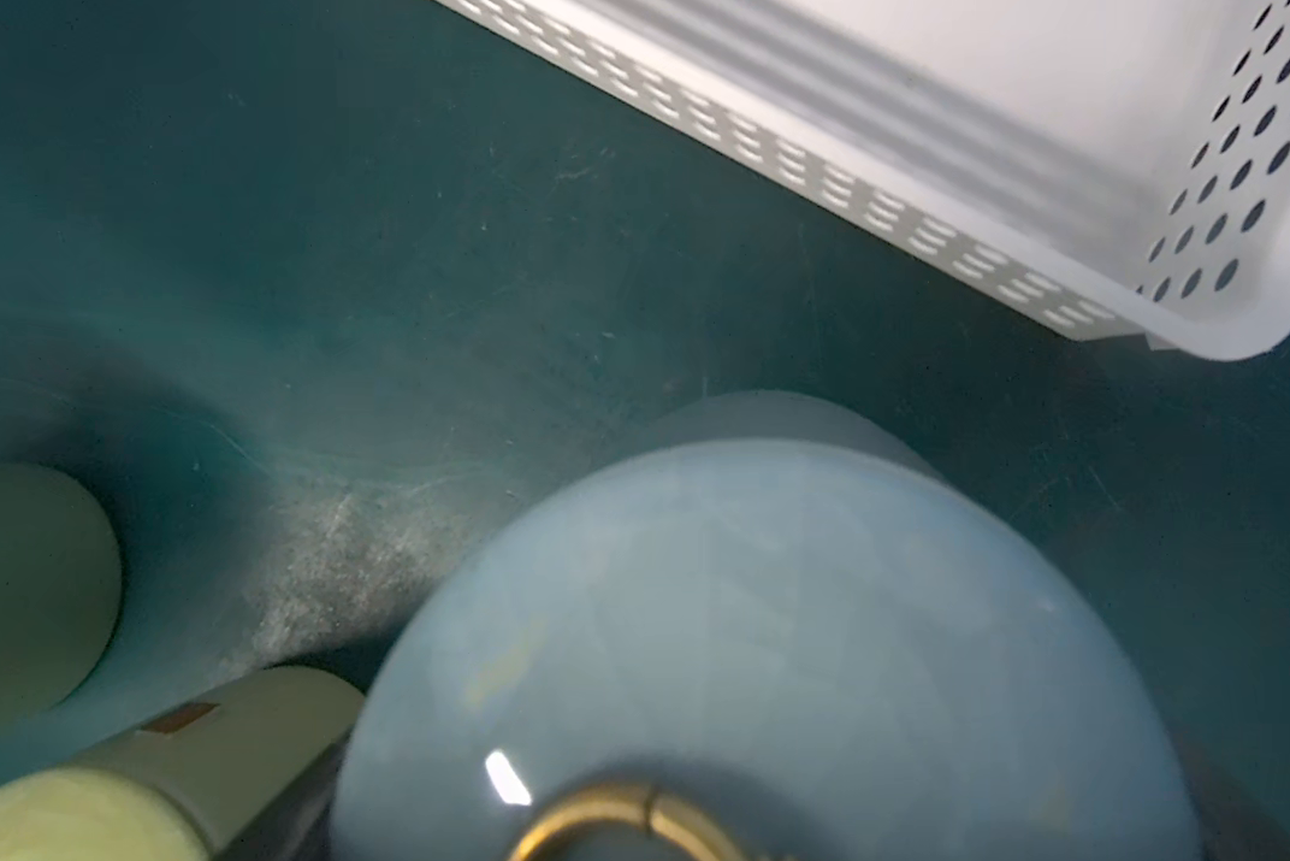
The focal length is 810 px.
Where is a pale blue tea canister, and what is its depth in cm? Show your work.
Pixel: (764, 684)
Edge pixels: (351, 741), (1169, 741)
Span in the image = 1169 - 351 = 818 px
Real span ≈ 7.6 cm
Depth = focal length × real span / span in the image = 810 × 7.6 / 818 = 7.5 cm
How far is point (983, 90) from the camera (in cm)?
27.1
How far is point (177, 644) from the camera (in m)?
0.268
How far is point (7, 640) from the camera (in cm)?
23.2
